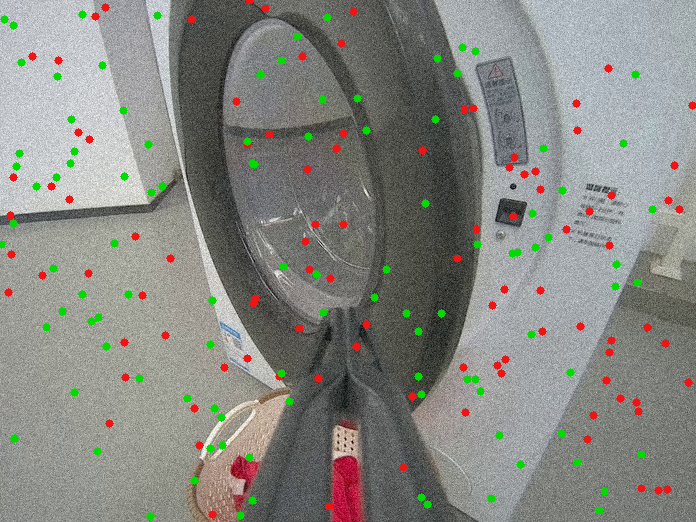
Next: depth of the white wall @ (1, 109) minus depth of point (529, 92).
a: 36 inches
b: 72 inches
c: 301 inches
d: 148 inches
a
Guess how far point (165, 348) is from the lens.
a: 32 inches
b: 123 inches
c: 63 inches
a
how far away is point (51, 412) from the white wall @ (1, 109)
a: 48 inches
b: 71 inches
a
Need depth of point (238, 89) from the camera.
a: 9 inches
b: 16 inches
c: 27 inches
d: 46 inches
b
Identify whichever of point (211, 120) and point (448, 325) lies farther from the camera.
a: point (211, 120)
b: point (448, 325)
a
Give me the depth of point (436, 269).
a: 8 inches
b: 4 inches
a
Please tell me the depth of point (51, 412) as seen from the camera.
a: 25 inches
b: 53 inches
a
